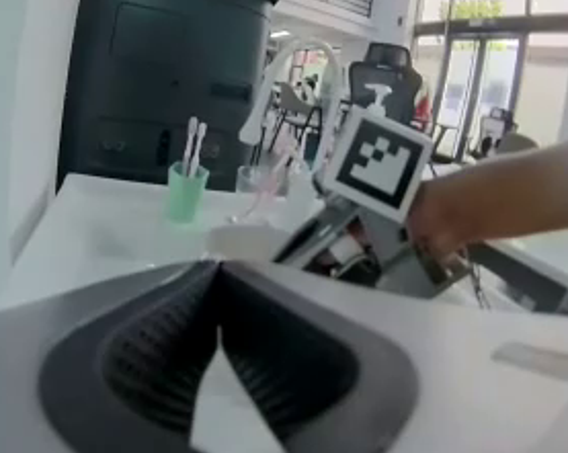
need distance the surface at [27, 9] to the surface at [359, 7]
About 6.964 m
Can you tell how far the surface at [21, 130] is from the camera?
About 0.298 m
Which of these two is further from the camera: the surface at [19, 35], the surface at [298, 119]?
The surface at [298, 119]
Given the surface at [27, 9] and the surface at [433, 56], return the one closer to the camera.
The surface at [27, 9]
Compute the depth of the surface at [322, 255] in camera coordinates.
About 0.272 m
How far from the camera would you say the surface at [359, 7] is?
About 5.421 m
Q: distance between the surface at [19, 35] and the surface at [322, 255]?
About 0.393 m
